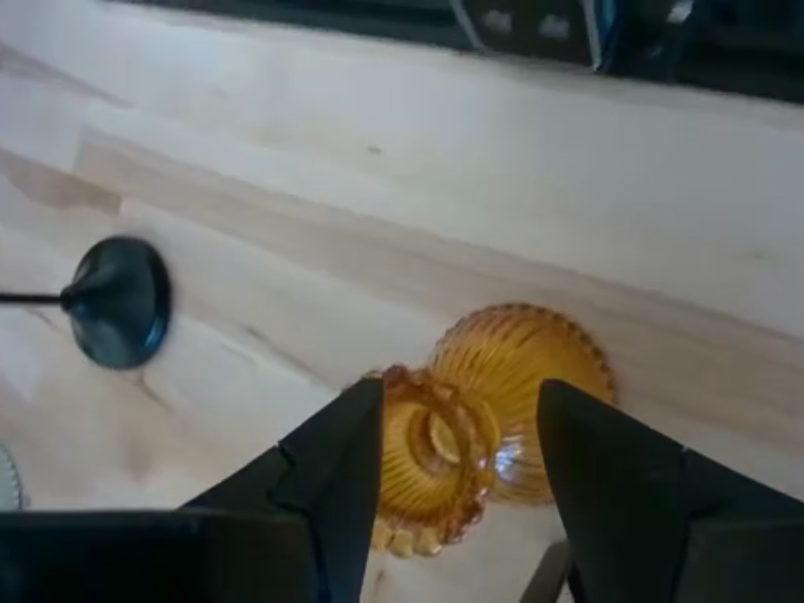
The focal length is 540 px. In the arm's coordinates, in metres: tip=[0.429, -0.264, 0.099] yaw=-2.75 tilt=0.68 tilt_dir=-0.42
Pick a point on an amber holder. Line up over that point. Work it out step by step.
Amber holder: at (518, 362)
Going straight down, the gripper lands at: (467, 400)
Gap right in the picture ≈ -0.001 m
Gap up in the picture ≈ 0.008 m
Picture right, in the arm's axes = (cos(yaw), sin(yaw)) = (cos(-2.75), sin(-2.75)) = (-0.924, -0.382)
Picture up, in the arm's axes = (-sin(yaw), cos(yaw)) = (0.382, -0.924)
Move = gap right · picture right + gap up · picture up = -0.001 · (-0.924, -0.382) + 0.008 · (0.382, -0.924) = (0.004, -0.007) m
Goal = tip + move = (0.429, -0.264) + (0.004, -0.007) = (0.433, -0.271) m
Distance to move = √(0.004² + (-0.007)²) = 0.008 m
Already lined up (within 0.02 m)? 0.008 < 0.02, so yes
